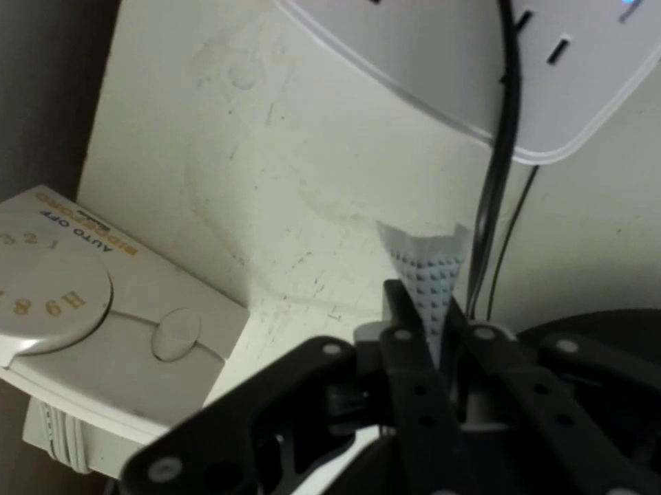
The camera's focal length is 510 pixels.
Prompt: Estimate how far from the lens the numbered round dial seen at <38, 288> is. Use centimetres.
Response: 18 centimetres.

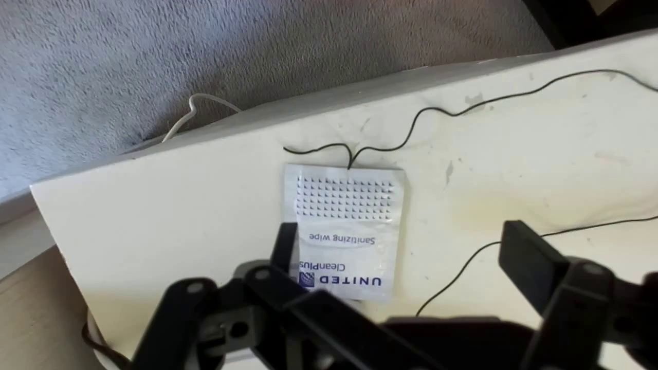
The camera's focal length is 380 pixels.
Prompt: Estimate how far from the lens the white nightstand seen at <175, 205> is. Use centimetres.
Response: 21 centimetres.

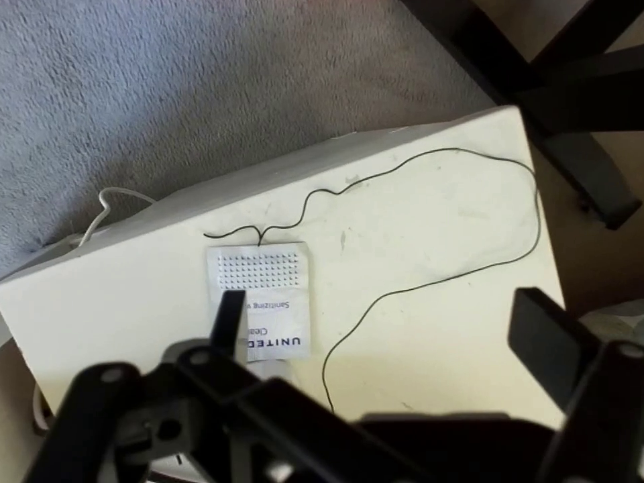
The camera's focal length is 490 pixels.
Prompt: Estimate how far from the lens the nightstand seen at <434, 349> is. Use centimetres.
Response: 35 centimetres.

